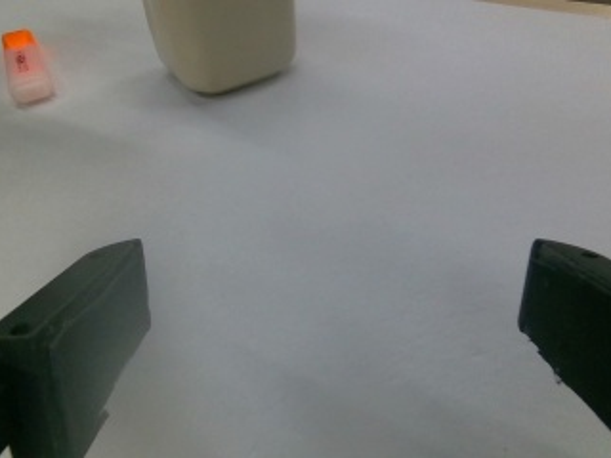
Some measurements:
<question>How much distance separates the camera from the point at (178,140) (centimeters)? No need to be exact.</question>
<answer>I'd estimate 23 centimeters.</answer>
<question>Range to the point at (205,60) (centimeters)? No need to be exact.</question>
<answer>Depth: 24 centimeters.</answer>
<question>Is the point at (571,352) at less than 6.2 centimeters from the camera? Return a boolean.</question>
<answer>false</answer>
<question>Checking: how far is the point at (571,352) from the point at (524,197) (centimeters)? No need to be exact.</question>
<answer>It comes to 12 centimeters.</answer>
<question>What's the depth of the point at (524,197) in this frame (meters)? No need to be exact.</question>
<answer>It's about 0.18 meters away.</answer>
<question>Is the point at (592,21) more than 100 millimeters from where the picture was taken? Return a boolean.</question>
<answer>true</answer>
